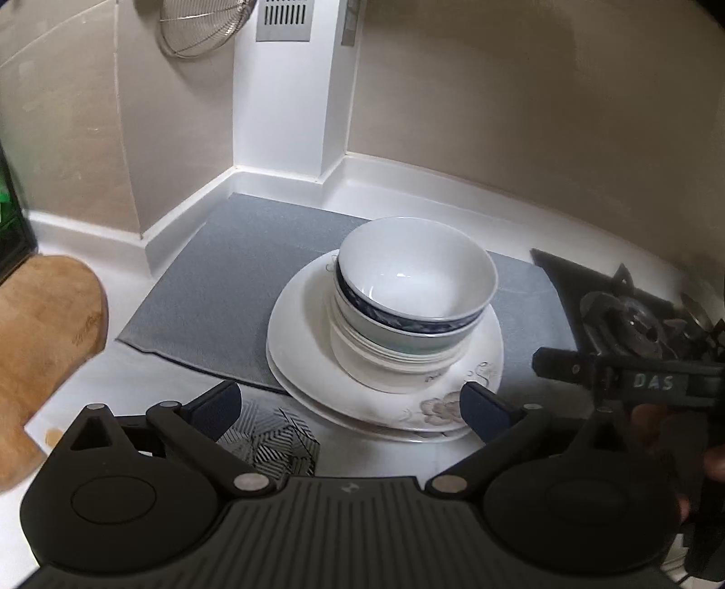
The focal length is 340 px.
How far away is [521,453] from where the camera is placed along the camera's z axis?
7.1cm

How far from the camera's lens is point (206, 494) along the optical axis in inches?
2.11

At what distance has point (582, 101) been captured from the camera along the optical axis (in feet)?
1.335

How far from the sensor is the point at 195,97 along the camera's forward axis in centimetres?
33.0

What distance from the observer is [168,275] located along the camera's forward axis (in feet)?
1.151

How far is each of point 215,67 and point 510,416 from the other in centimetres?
48.6

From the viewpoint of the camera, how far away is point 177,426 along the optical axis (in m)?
0.079

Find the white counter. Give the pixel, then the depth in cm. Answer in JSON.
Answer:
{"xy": [136, 376], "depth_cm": 25.6}

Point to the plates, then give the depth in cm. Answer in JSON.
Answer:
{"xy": [299, 335], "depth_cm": 28.6}

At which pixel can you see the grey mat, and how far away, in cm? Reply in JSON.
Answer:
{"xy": [218, 280], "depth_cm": 36.1}

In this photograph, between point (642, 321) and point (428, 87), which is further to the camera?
point (428, 87)

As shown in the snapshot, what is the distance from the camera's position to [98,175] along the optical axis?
280 mm

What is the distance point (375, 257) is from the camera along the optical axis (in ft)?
0.882

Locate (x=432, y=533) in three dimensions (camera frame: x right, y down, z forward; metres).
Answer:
(0.013, 0.039, 0.046)

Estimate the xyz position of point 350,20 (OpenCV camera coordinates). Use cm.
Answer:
(-0.7, -40.8, 36.1)

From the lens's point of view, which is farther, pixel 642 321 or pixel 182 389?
pixel 642 321

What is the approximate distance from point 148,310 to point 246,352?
0.126 m

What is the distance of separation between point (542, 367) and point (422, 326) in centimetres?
8.3

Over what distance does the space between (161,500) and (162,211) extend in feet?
1.300

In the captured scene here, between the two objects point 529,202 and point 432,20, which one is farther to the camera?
point 529,202
